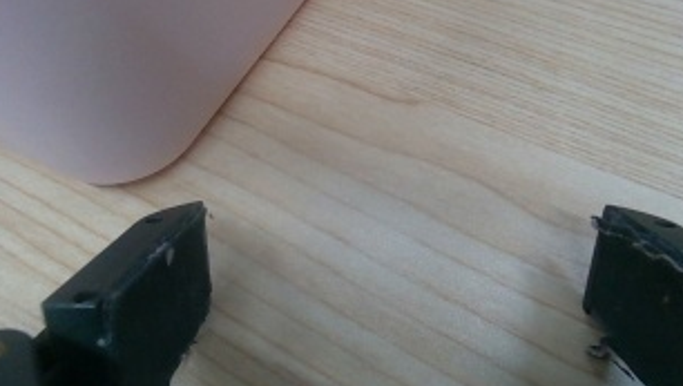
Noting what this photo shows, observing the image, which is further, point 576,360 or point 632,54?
point 632,54

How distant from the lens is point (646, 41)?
0.145 meters

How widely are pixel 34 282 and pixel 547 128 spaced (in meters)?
0.140

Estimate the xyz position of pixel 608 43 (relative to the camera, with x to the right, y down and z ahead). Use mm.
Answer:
(80, -45, 145)

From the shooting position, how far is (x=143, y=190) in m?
0.133

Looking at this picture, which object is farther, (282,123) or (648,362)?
(282,123)

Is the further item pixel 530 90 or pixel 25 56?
pixel 530 90

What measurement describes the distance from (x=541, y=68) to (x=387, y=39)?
46 millimetres

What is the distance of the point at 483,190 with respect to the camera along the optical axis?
0.125 meters

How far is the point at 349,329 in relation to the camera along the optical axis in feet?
0.364

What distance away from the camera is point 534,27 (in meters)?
0.149

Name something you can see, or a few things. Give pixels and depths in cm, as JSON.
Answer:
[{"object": "pink box", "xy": [103, 45], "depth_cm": 10.1}]

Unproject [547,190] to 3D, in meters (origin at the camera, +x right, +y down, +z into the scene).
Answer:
(0.053, -0.001, 0.124)

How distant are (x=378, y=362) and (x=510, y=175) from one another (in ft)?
0.193

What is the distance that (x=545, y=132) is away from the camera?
0.432ft

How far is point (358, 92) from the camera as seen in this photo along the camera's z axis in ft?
0.465

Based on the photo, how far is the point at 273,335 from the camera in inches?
4.39
